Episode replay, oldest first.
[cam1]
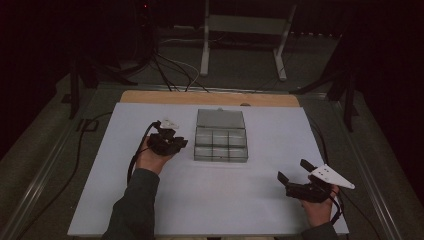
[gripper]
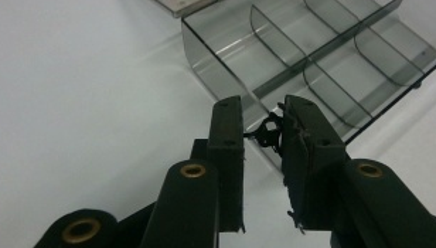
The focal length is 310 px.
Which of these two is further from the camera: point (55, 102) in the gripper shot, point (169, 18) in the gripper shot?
Point (169, 18) in the gripper shot.
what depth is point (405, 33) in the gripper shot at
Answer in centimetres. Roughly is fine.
25 cm.
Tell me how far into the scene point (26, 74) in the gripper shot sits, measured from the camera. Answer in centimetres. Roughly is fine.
22 cm.
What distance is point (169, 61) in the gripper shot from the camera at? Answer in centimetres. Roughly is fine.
23 cm.
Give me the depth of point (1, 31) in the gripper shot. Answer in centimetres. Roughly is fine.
24 cm.
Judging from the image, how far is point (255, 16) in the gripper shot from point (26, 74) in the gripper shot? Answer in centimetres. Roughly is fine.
17 cm.
